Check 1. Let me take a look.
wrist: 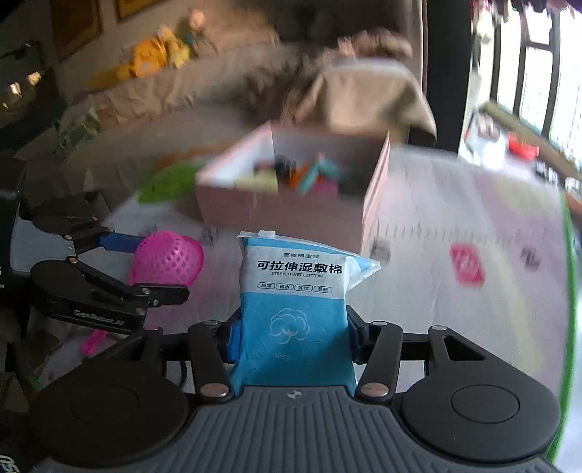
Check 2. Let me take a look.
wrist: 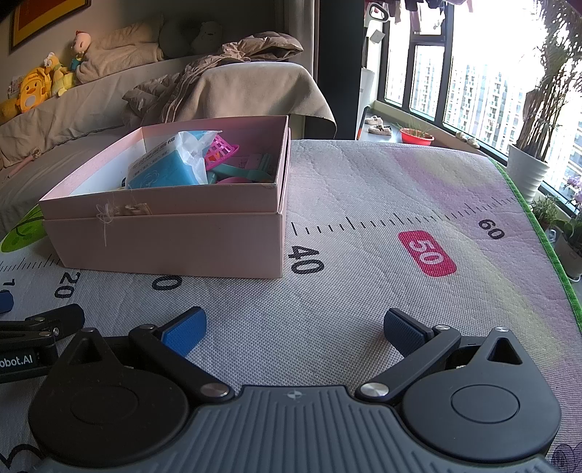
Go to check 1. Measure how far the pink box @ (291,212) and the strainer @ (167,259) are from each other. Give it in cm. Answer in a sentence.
The 3D distance between the pink box @ (291,212) and the strainer @ (167,259) comes to 12.6 cm.
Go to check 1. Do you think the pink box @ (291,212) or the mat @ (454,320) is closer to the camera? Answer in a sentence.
Of the two, the pink box @ (291,212) and the mat @ (454,320), the one nearest the camera is the mat.
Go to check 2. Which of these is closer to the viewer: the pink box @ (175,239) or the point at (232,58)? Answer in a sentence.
Looking at the pink box @ (175,239) and the point at (232,58), what sits nearer the lens is the pink box @ (175,239).
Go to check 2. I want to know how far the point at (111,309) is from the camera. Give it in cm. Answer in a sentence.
The camera is separated from the point at (111,309) by 15.3 cm.
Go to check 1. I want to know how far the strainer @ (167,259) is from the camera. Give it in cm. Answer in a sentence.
The strainer @ (167,259) has a depth from the camera of 22.2 cm.
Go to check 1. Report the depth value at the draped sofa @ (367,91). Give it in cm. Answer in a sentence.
The draped sofa @ (367,91) sits 59.9 cm from the camera.
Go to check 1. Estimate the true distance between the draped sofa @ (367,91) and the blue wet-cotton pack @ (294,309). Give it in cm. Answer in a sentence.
The draped sofa @ (367,91) and the blue wet-cotton pack @ (294,309) sit about 67.3 cm from each other.
